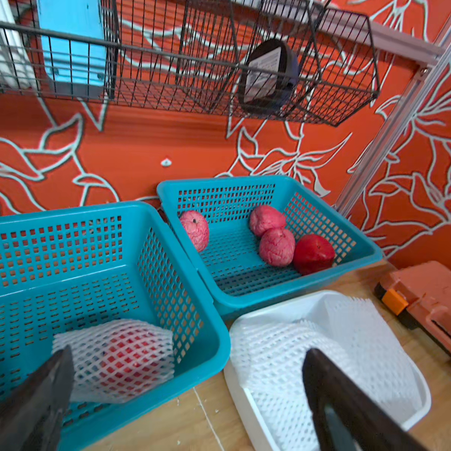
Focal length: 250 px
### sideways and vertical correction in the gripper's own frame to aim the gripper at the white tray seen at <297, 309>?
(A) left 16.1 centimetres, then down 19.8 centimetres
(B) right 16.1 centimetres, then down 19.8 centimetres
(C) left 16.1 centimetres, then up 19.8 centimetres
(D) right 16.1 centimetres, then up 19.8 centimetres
B

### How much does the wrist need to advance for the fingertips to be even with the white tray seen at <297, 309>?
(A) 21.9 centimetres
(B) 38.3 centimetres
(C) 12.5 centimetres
A

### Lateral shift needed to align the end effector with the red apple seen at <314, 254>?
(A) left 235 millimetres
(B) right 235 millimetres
B

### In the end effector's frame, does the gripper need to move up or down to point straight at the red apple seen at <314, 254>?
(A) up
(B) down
B

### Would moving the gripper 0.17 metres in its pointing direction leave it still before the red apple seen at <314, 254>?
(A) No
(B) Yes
B

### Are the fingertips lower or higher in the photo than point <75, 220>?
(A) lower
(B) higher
A

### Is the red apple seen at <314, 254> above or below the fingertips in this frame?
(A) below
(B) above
B

